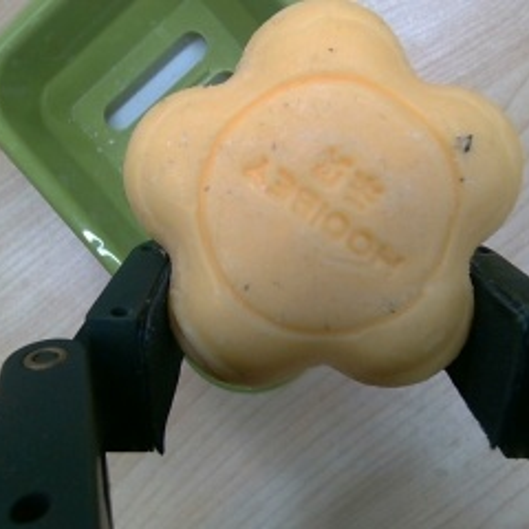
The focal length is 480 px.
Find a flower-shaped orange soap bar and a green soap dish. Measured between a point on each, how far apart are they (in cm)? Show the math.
Flower-shaped orange soap bar: at (322, 173), depth: about 6.7 cm
Green soap dish: at (87, 58), depth: about 14.8 cm
Difference in the image plane: about 8.1 cm
Depth difference = 14.8 - 6.7 = 8.1 cm
Total distance = sqrt(difference in the image plane^2 + depth difference^2) = sqrt(8.1^2 + 8.1^2) = 11.5 cm
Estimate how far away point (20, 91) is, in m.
0.137
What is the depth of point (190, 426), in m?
0.177
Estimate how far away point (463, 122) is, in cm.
7.0
